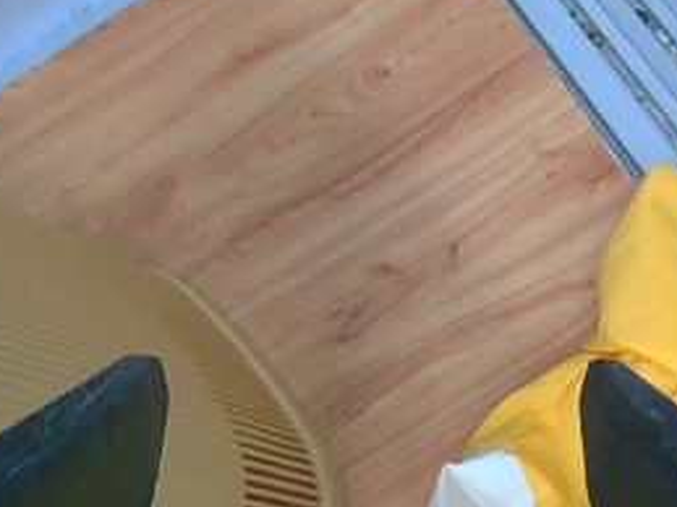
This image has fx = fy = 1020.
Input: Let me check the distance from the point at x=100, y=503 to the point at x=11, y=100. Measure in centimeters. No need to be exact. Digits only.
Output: 63
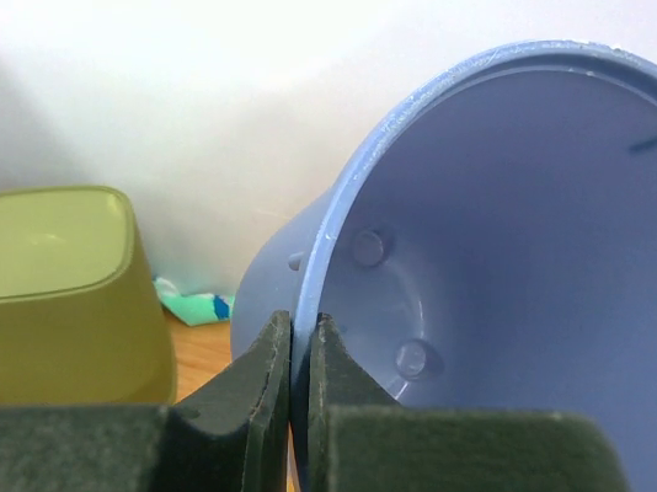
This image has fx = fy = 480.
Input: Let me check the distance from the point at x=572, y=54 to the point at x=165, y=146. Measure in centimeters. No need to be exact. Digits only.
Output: 63
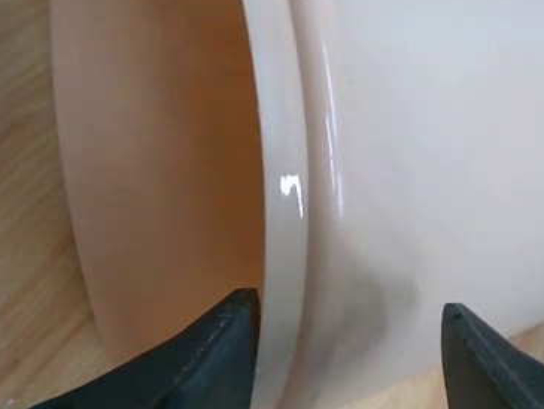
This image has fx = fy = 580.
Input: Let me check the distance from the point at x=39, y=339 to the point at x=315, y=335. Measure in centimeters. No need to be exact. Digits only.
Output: 22
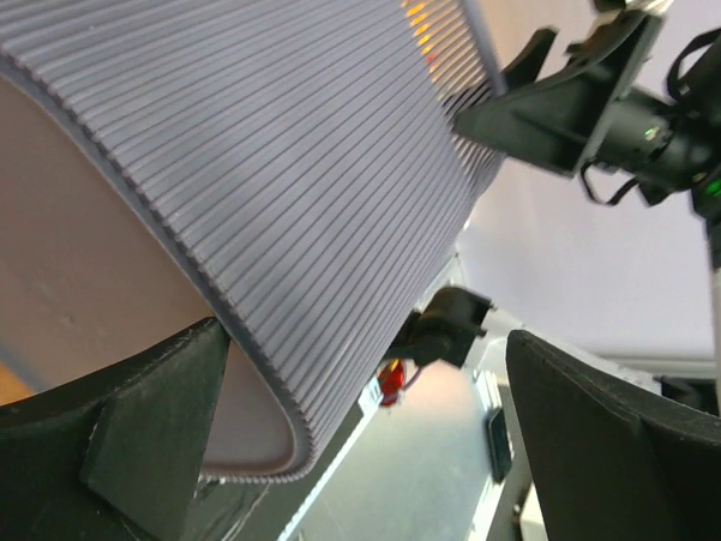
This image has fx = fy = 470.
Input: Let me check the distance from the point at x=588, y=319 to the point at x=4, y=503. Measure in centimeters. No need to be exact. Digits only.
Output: 86
